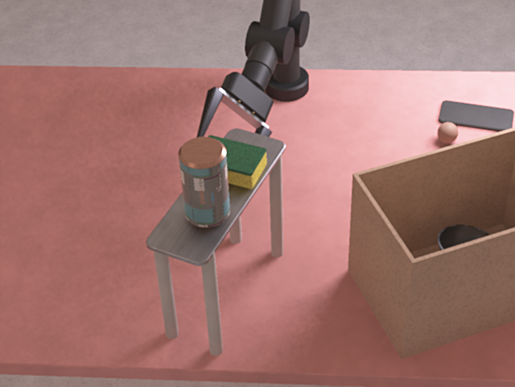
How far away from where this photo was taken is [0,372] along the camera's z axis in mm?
1577

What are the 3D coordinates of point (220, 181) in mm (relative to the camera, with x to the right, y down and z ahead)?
(-52, -17, 1385)

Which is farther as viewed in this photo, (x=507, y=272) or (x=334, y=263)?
(x=334, y=263)

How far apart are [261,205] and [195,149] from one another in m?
0.440

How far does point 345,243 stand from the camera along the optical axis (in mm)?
1728

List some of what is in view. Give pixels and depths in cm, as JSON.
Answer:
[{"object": "ball", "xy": [447, 132], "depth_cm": 188.2}]

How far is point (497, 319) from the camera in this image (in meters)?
1.572

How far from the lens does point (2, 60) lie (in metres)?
3.456

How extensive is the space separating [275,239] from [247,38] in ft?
1.307

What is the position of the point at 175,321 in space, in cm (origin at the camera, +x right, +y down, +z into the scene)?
(-12.9, 20.0, 156.2)

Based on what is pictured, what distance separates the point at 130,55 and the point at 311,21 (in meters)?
0.659

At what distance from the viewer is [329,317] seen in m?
1.610

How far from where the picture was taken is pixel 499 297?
153.3cm

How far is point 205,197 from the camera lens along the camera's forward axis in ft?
4.573

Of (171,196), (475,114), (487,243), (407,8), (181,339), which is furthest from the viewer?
(407,8)

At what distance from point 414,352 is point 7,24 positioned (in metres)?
2.519

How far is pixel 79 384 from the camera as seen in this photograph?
2.462 meters

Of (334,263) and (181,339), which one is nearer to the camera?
(181,339)
